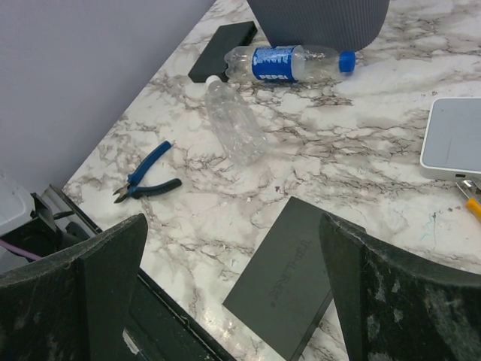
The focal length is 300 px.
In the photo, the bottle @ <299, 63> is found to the right of the gripper.
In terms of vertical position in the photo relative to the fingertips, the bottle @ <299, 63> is further up.
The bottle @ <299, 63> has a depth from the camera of 48.1 centimetres.
